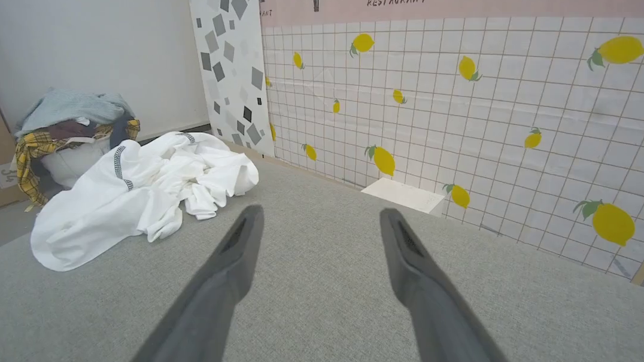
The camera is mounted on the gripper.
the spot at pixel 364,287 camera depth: 27.9 cm
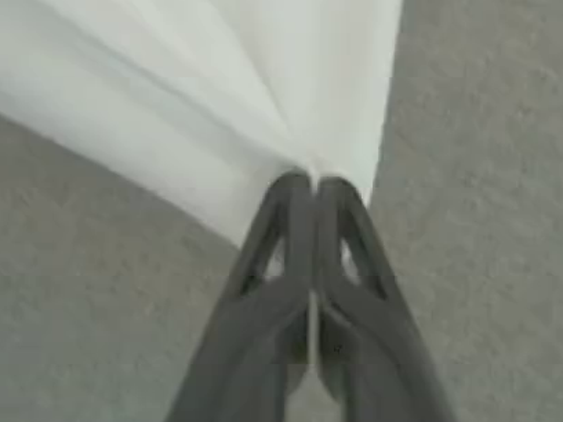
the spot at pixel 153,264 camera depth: 17.2 cm
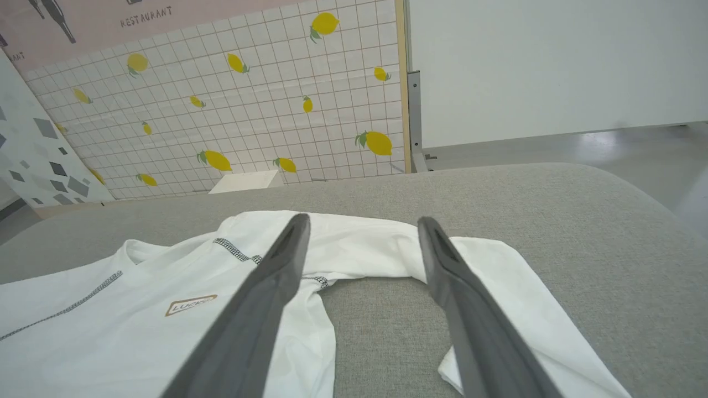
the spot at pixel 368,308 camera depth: 23.7 cm
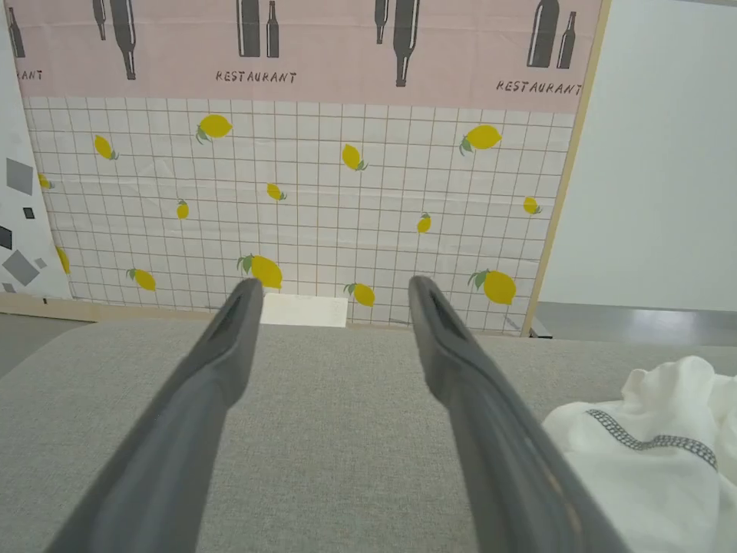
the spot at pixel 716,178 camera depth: 104.9 cm
